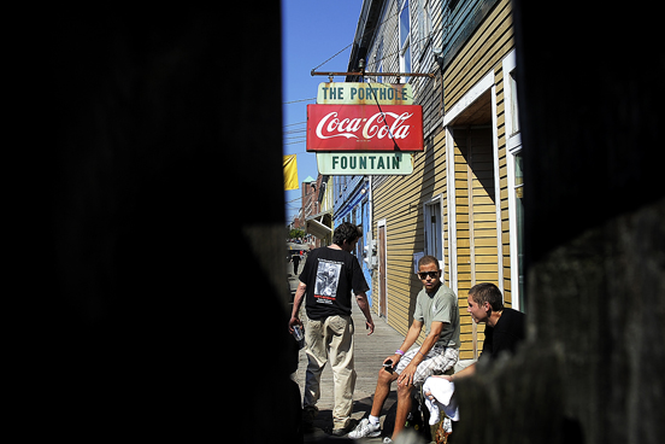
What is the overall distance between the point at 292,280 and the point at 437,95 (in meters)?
19.6

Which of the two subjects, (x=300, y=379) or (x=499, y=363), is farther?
(x=300, y=379)

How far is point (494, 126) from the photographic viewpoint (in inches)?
197

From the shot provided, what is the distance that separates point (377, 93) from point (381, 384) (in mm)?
3960

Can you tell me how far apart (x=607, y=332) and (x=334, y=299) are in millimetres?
4322

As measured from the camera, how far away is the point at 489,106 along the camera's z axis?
5.44 m

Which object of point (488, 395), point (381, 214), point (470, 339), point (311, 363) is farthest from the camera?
point (381, 214)

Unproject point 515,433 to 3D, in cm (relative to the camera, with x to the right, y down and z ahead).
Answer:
(22, 25, 62)

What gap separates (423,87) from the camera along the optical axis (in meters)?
7.65

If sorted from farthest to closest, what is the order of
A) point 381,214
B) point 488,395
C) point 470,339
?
point 381,214 > point 470,339 > point 488,395

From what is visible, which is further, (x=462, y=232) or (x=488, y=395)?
(x=462, y=232)

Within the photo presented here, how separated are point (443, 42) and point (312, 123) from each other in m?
1.93

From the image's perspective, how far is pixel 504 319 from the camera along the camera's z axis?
3.48 metres

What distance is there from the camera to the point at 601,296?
0.67 metres

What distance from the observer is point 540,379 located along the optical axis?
2.13 feet

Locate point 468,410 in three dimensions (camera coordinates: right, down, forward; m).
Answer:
(0.16, 0.22, 0.60)

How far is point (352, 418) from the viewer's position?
15.8 ft

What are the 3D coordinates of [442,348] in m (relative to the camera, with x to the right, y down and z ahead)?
(0.92, 1.06, 4.37)

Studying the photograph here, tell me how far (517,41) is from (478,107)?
200 inches

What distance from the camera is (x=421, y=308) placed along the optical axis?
4781 millimetres

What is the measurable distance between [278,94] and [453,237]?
18.3 feet

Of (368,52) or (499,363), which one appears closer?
(499,363)

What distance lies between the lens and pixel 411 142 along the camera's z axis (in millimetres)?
6803
